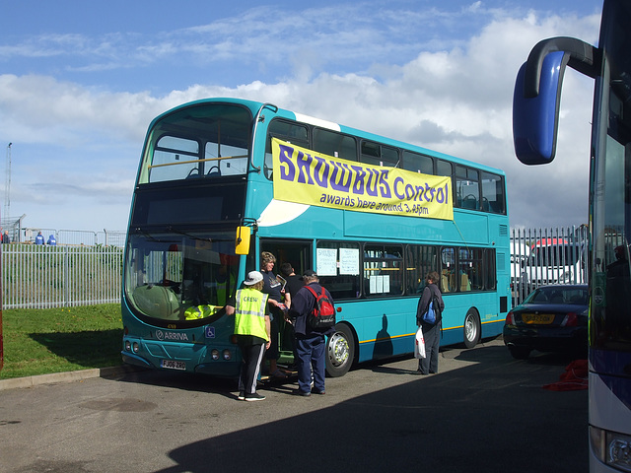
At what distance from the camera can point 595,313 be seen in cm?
370

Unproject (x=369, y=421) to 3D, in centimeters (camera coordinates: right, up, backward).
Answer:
(64, -220, -798)

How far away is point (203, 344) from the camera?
9.83 m

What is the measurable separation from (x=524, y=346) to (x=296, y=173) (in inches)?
231

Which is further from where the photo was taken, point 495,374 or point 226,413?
point 495,374

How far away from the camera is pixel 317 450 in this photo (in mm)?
6598

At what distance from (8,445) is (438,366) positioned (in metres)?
8.08

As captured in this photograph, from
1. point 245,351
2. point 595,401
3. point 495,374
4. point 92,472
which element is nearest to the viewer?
point 595,401

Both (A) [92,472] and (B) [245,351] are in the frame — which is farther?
(B) [245,351]

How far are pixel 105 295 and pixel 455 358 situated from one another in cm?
1304

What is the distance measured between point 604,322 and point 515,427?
445 cm

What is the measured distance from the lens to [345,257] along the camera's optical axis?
1165 centimetres

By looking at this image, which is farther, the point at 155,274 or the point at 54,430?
the point at 155,274

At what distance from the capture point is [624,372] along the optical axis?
3.43 meters

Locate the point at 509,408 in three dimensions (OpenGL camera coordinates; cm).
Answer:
(252, -224, -871)

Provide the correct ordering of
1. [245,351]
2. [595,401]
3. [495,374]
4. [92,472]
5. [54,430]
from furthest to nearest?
[495,374]
[245,351]
[54,430]
[92,472]
[595,401]

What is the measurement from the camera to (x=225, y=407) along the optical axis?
29.3 feet

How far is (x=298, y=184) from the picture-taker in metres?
10.7

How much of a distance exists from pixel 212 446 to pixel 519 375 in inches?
258

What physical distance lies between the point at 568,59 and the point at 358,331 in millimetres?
8304

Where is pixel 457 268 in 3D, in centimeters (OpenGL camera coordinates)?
(317, -71, -1491)

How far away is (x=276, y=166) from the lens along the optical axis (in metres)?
10.3

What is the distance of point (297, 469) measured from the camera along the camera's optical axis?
5965 millimetres
